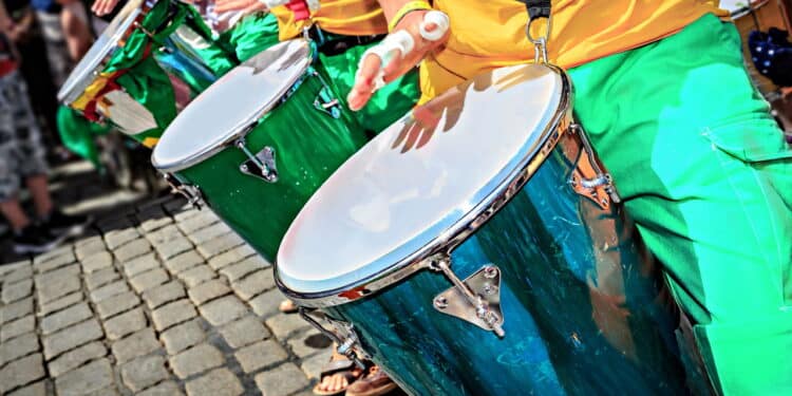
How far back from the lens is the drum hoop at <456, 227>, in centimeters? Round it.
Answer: 123 centimeters.
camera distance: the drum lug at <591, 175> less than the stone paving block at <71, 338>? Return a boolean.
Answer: True
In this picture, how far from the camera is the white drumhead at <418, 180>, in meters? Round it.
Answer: 1.36 meters.
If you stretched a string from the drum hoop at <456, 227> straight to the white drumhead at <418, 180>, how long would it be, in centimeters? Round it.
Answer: 14 centimeters.
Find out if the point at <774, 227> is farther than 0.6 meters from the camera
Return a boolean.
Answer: True
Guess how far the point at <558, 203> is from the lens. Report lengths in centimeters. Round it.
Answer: 128 centimeters.
